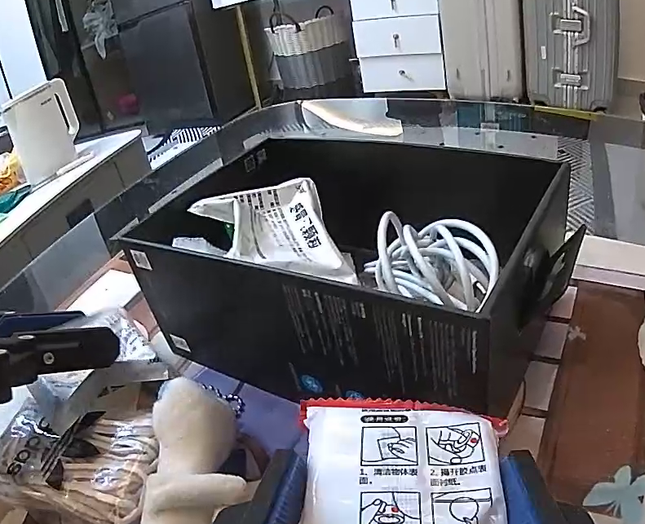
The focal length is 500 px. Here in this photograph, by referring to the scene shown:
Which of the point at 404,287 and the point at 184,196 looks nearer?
the point at 404,287

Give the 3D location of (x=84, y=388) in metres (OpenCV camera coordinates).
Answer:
(-0.112, 0.053, 0.207)

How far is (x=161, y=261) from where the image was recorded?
21.2cm

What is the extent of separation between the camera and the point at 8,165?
3.651ft

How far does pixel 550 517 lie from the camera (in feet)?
0.251

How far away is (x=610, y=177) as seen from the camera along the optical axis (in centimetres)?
38.6

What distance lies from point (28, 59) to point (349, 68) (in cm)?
218.6

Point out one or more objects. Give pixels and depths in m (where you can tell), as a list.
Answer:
- black box (346, 332): 0.167 m
- white pouch (281, 235): 0.244 m
- coiled white cable (436, 259)
- red-edged white packet (404, 499): 0.097 m

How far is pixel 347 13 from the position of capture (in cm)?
206.2

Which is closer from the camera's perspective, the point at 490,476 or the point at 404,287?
the point at 490,476

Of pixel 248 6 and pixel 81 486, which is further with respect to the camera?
pixel 248 6

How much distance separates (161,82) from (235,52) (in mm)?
403

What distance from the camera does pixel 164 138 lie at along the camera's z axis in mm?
2448

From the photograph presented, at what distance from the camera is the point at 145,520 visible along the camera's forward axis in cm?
13.6

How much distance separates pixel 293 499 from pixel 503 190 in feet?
0.600

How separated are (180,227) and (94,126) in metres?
3.067

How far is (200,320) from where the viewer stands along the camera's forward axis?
0.222 metres

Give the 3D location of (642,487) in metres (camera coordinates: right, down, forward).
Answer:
(0.116, 0.080, 0.142)
